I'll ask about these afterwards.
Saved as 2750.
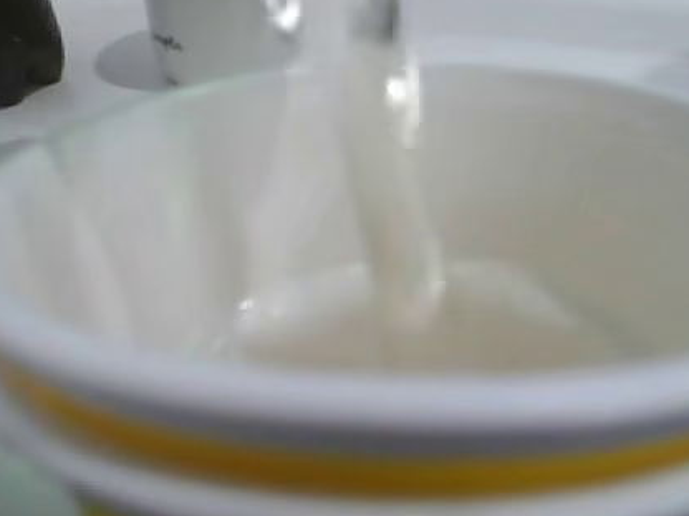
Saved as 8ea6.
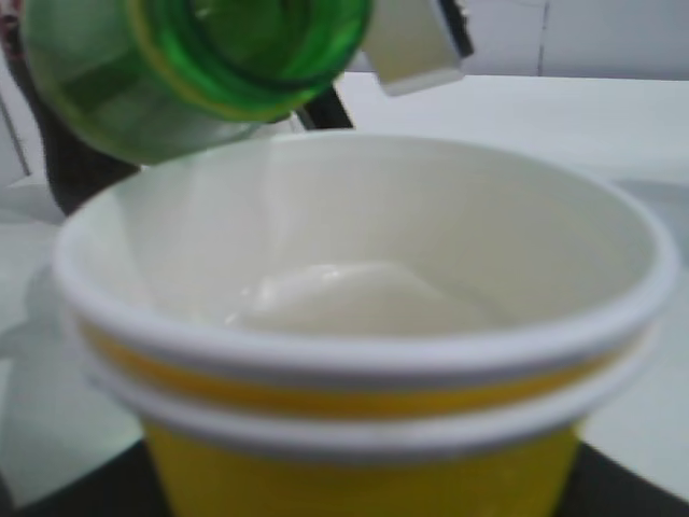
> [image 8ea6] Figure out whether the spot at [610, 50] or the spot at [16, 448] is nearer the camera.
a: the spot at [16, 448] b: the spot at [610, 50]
a: the spot at [16, 448]
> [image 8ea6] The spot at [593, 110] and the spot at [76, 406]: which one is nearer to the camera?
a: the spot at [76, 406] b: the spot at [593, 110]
a: the spot at [76, 406]
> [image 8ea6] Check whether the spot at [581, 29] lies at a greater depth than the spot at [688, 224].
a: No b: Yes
b: Yes
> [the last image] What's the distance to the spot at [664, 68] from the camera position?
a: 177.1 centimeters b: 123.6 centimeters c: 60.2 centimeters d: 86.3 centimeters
c: 60.2 centimeters
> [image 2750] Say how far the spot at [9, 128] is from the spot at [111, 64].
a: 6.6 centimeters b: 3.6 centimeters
a: 6.6 centimeters
